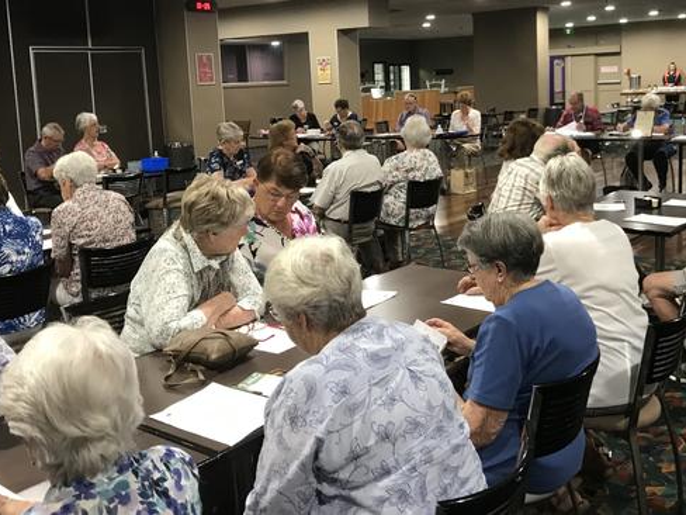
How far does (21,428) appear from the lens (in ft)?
4.68

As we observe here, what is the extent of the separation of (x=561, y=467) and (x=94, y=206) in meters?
3.48

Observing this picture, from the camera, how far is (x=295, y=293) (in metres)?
1.80

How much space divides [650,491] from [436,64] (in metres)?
29.4

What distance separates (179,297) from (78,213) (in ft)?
7.32

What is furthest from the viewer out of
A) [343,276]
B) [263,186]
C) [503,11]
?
[503,11]

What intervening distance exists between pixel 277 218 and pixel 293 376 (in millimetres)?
2546

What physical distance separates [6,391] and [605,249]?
7.16 ft

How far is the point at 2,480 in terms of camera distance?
75.2 inches

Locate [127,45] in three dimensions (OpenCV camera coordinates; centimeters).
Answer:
(-308, -303, 1176)

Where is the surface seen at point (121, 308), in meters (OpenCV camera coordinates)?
(-0.89, 0.21, 3.33)

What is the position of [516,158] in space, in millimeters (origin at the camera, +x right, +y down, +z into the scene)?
(1241, -709, 5755)

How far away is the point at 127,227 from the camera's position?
513cm

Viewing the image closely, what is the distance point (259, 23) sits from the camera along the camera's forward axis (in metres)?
17.5

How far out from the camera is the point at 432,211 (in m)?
6.97

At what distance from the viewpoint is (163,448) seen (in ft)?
5.30

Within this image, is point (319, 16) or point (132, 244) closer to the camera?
point (132, 244)

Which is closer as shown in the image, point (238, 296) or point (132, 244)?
point (238, 296)

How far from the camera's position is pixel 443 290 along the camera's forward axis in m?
3.47

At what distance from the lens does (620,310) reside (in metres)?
2.91

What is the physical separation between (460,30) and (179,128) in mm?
16421

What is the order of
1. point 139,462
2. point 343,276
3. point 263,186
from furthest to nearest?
1. point 263,186
2. point 343,276
3. point 139,462

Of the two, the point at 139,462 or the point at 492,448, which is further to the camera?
the point at 492,448
